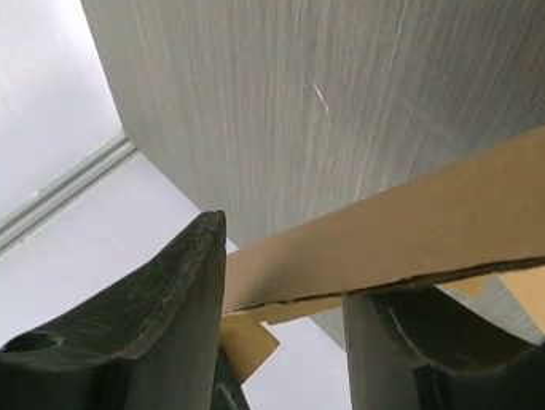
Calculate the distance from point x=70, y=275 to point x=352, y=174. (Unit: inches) Approximately 21.5 in.
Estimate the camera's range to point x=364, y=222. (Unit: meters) Approximately 0.123 m.
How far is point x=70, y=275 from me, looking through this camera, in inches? Approximately 33.8 in.
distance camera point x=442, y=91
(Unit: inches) Approximately 12.0 in.
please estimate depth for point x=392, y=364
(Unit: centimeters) Approximately 7.0 cm.
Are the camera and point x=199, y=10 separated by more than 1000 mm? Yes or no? No.
